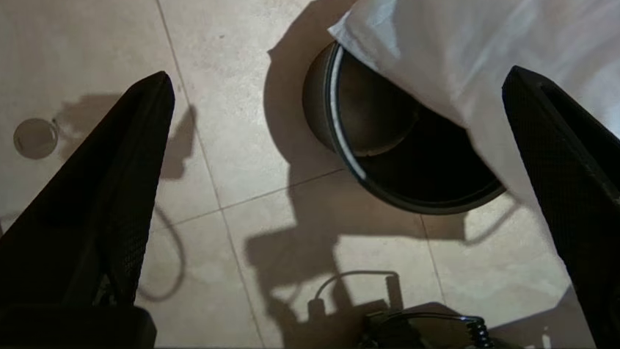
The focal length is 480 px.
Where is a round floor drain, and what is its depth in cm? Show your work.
Pixel: (35, 133)
Edge pixels: (14, 138), (57, 138)
Size in pixels = 57 - 14 = 43 px
Real size: about 5.9 cm
Depth = focal length * real size / size in pixels = 480 * 5.9 / 43 = 65.9 cm
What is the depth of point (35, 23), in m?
0.69
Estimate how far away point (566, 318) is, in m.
0.85
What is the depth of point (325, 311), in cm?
76.7
